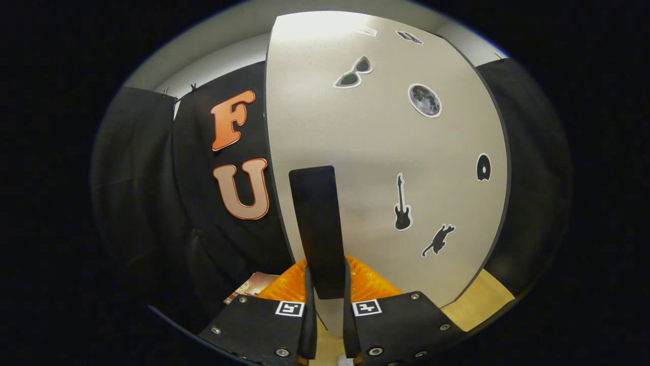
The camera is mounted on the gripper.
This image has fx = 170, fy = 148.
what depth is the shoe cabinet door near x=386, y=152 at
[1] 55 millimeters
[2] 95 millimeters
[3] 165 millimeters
[3] 165 millimeters
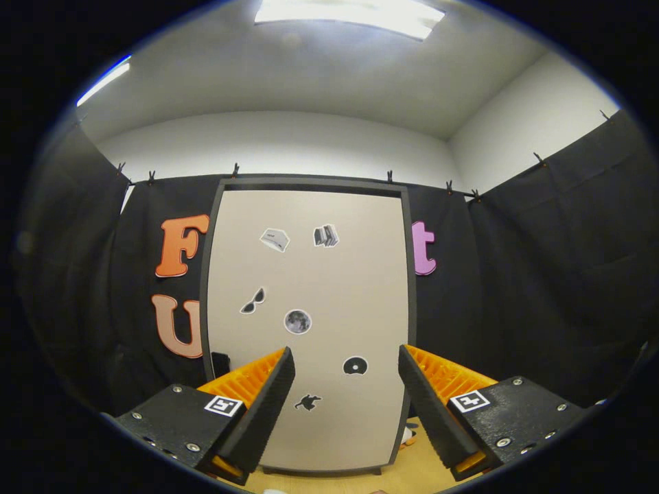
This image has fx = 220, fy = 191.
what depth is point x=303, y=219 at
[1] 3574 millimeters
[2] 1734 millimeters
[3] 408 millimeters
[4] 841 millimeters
[3] 408 millimeters
